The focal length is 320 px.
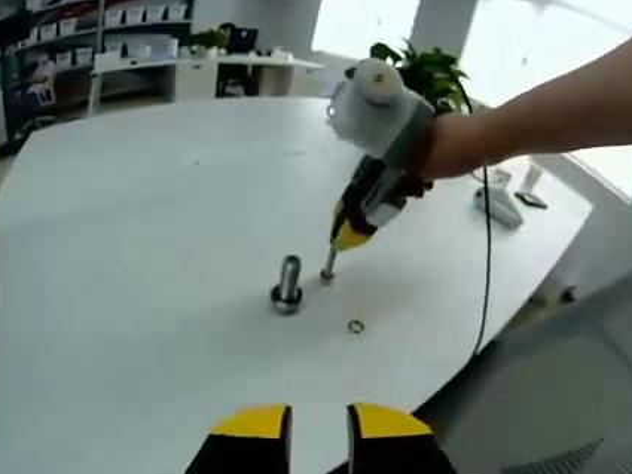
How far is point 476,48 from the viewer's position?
7.056ft

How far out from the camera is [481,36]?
206.6 cm

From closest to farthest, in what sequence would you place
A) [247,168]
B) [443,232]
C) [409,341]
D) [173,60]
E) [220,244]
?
[409,341]
[220,244]
[443,232]
[247,168]
[173,60]

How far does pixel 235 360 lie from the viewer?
0.283 meters

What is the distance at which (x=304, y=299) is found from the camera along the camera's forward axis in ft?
1.202

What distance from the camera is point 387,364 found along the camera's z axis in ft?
1.016

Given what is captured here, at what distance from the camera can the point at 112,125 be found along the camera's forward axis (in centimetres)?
77.1

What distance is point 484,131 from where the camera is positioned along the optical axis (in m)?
0.228

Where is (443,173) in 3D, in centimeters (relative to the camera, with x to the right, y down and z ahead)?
(11.2, -5.8, 25.8)

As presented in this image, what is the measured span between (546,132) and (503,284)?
0.347 metres

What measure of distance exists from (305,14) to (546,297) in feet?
14.556

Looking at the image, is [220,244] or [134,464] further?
[220,244]

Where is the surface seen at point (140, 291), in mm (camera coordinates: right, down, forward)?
(-205, 60, 324)

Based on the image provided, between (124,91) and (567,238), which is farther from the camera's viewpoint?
(124,91)

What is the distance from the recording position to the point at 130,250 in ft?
1.230

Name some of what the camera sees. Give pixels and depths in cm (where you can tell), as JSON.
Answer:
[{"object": "stud", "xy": [289, 283], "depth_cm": 32.4}, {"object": "potted plant", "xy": [429, 70], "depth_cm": 86.0}, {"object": "mesh chair", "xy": [629, 468]}, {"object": "loose washer", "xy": [356, 330], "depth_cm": 34.2}]

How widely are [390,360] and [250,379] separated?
0.491ft

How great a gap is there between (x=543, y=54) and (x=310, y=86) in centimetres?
237.8
